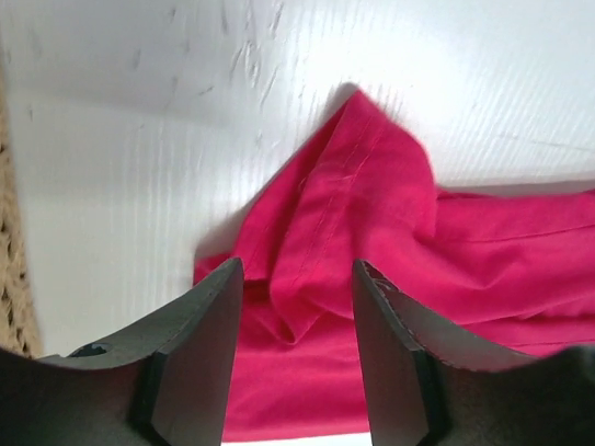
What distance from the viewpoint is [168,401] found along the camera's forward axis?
0.231 ft

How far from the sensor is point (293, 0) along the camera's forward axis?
6.55 inches

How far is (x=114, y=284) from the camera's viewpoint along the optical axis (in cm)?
22.2

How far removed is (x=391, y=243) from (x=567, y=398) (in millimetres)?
160

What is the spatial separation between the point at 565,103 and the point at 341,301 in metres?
0.15

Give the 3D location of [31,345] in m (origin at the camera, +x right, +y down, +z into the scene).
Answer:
(-0.133, 0.061, 0.215)

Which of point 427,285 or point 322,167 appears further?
point 427,285

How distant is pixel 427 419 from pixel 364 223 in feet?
0.43

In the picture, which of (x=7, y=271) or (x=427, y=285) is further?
(x=427, y=285)

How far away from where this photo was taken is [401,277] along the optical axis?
0.715ft

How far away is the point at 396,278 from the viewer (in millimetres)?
218

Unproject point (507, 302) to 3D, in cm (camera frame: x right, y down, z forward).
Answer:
(12.5, 4.7, 25.3)

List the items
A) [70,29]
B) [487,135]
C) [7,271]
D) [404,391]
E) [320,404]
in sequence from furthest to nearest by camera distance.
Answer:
[320,404] > [487,135] > [7,271] > [70,29] > [404,391]

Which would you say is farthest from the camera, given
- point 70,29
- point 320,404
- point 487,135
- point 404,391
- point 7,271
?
point 320,404

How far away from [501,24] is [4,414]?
0.21 meters

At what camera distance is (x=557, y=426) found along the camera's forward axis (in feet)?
0.12

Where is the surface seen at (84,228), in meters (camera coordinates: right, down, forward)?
(-0.100, 0.003, 0.202)

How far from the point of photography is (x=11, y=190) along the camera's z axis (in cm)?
17.8

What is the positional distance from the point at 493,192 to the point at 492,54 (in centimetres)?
7.4

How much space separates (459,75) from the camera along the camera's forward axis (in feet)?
0.63

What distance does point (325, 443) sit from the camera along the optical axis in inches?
12.96

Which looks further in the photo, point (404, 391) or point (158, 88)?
point (158, 88)

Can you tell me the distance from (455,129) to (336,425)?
0.21 m
